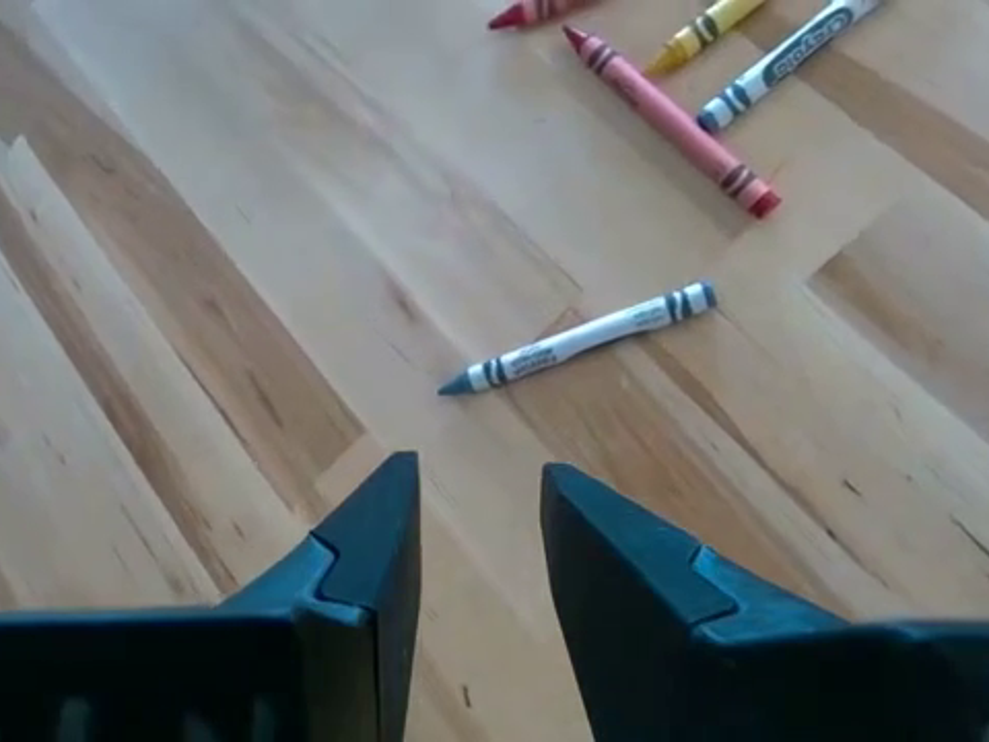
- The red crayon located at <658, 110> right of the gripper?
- yes
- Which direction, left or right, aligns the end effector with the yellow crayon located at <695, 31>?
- right
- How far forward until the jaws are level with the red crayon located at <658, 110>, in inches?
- 5.1 inches
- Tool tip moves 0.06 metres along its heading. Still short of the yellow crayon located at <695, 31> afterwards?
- yes
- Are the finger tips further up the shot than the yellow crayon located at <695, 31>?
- no
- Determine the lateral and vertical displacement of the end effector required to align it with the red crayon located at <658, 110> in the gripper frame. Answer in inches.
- 2.4 inches right, then 2.3 inches up
